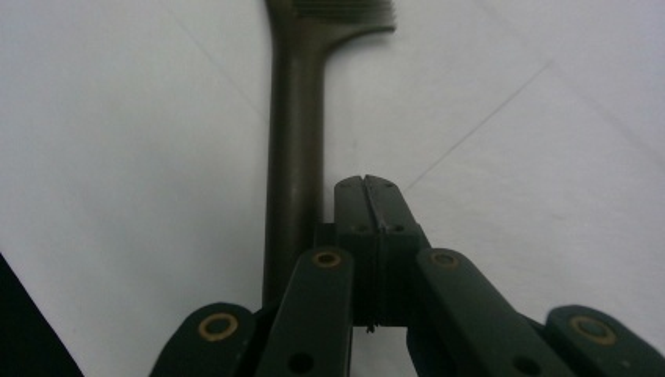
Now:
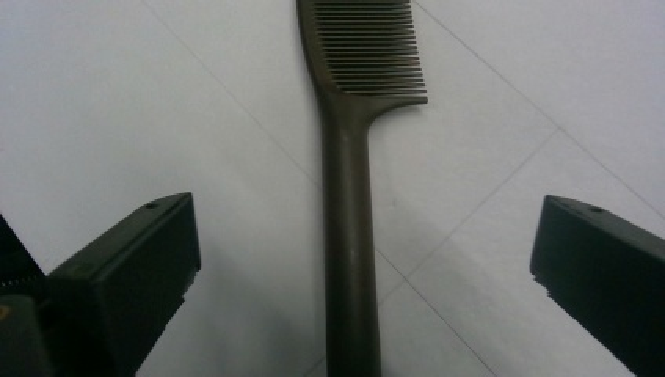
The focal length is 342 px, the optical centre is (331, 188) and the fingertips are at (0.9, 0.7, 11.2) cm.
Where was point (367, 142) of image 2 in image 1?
[324, 73]
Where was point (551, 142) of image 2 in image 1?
[539, 78]
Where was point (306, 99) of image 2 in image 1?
[262, 29]
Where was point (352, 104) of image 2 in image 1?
[306, 29]
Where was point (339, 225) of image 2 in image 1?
[282, 157]
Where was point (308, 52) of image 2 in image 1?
out of view
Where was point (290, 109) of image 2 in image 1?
[244, 40]
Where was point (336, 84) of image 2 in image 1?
[292, 10]
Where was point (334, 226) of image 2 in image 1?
[278, 160]
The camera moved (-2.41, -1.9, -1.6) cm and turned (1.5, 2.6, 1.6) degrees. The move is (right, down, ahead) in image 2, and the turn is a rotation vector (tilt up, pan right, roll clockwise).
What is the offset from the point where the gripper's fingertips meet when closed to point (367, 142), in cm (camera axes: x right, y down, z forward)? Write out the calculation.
In image 1: (324, 73)
Lens distortion: small
Corrected for the turn = (324, 73) rotated by (-1.5, -2.6, -1.6) degrees = (306, 83)
Shift in x = 306 - 367 = -61 px
Pixels from centre = 306 - 331 = -25 px
Depth = (focal length · move right - pixels from centre · move ahead) / shift = (342 · (-2.41) - (-25) · (-1.6)) / (-61) = (-824.22 - 40) / (-61) = -864.22 / (-61) = 14.2 cm
Right of the camera = (x - centre x) · depth / focal length = (367 - 331) · 14.2 / 342 = 1.5 cm
Down from the camera = (y - centre y) · depth / focal length = (142 - 188) · 14.2 / 342 = -1.9 cm
From the fingertips = (right, down, depth) - fingertips = (1.5, -1.9, 14.2) - (0.9, 0.7, 11.2) = (0.6, -2.6, 3.0) cm
Between the fingers? no
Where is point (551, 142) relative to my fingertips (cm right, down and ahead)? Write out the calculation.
In image 1: (539, 78)
Lens distortion: small
Corrected for the turn = (539, 78) rotated by (-1.5, -2.6, -1.6) degrees = (514, 85)
Shift in y = 85 - 142 = -57 px
Pixels from centre = 85 - 188 = -103 px
Depth = (focal length · move down - pixels from centre · move ahead) / shift = (342 · (-1.9) - (-103) · (-1.6)) / (-57) = (-649.8 - 164.8) / (-57) = -814.6 / (-57) = 14.3 cm
Right of the camera = (x - centre x) · depth / focal length = (551 - 331) · 14.3 / 342 = 9.2 cm
Down from the camera = (y - centre y) · depth / focal length = (142 - 188) · 14.3 / 342 = -1.9 cm
From the fingertips = (right, down, depth) - fingertips = (9.2, -1.9, 14.3) - (0.9, 0.7, 11.2) = (8.3, -2.6, 3.1) cm
Between the fingers? no
